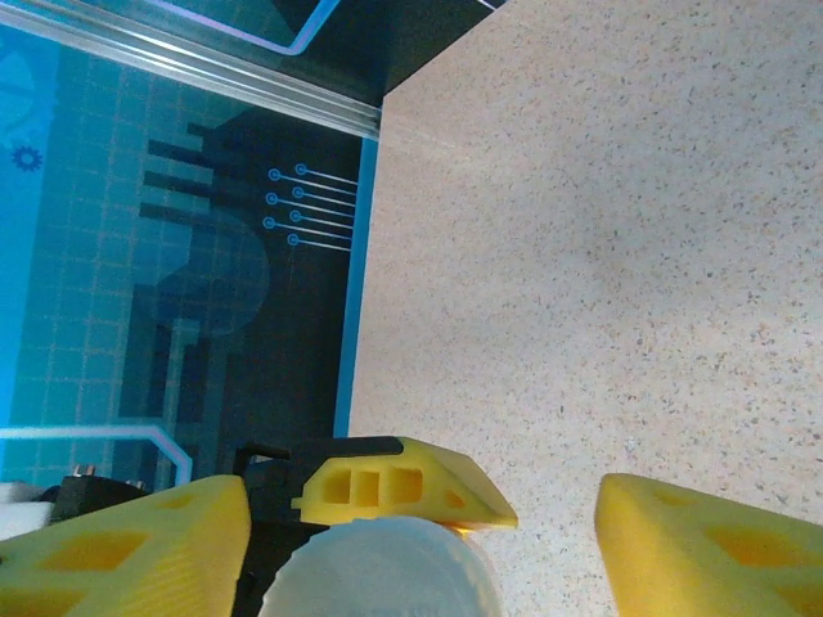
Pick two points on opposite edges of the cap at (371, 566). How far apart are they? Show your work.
Real span ≈ 3.5 cm
Edges: (283, 566), (486, 566)
Apparent span = 486 − 283 = 203 px
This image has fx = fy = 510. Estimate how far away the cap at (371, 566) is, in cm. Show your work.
Depth = focal length × real span / apparent span = 510 × 3.5 / 203 = 8.8 cm
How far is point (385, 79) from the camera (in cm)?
70.8
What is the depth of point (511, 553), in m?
0.427
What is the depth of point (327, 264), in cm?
79.9
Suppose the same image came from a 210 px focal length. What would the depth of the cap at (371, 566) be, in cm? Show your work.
Depth = focal length × real span / apparent span = 210 × 3.5 / 203 = 3.6 cm
